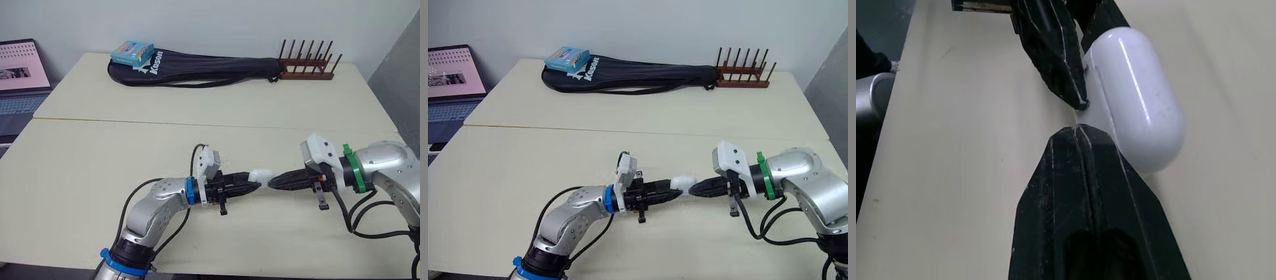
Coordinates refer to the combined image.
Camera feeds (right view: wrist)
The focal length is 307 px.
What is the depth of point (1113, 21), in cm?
14.4
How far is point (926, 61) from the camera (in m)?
0.272
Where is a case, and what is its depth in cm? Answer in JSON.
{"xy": [1138, 97], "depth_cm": 9.8}
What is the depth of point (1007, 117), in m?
0.237
